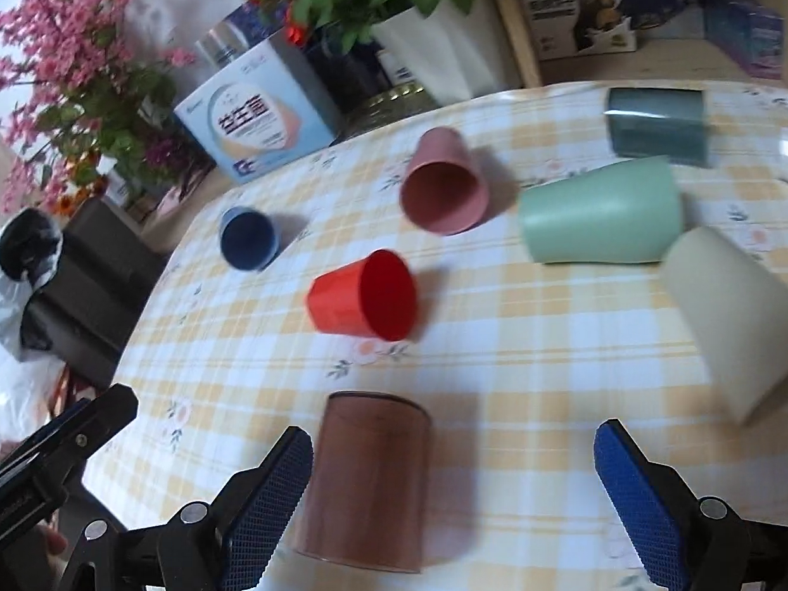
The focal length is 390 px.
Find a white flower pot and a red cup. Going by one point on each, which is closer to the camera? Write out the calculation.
White flower pot: at (457, 55), depth ≈ 38.3 cm
Red cup: at (369, 298), depth ≈ 25.0 cm
Depths: 25.0 < 38.3
Closer to the camera: red cup
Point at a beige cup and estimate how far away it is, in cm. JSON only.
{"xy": [760, 341], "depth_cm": 13.5}
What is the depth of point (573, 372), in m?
0.225
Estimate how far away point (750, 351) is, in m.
0.138
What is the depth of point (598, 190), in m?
0.214
